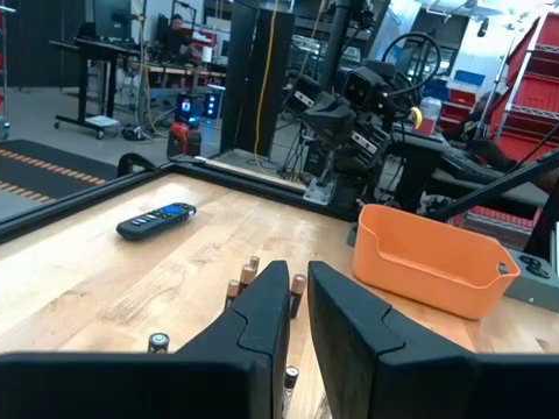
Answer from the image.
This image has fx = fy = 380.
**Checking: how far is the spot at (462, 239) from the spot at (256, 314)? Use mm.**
606 mm

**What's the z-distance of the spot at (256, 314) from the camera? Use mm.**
71 mm

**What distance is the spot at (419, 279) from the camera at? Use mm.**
497 mm

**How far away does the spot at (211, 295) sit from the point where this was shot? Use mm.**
422 mm

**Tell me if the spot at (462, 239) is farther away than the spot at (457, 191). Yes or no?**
no

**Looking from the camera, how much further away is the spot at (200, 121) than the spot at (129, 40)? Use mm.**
654 mm

